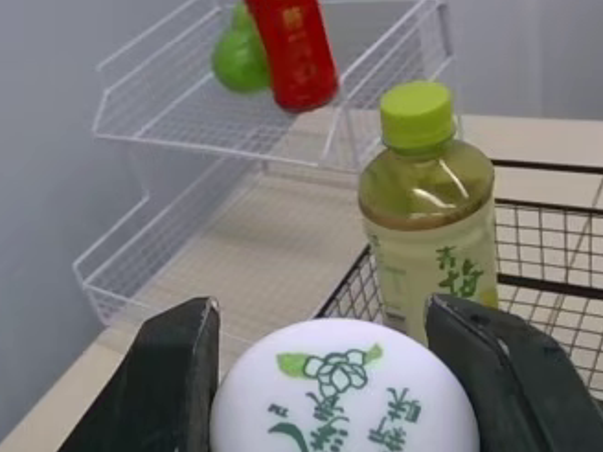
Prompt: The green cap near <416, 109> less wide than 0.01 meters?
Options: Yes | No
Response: No

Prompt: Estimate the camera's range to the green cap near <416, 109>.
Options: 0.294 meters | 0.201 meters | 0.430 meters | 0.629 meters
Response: 0.294 meters

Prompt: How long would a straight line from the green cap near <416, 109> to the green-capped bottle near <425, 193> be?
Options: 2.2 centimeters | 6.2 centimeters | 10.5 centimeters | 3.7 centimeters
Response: 3.7 centimeters

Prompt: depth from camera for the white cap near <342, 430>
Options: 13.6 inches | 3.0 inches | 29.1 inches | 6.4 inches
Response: 3.0 inches

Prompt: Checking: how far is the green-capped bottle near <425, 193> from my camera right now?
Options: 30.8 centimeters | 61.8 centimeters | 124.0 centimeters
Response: 30.8 centimeters

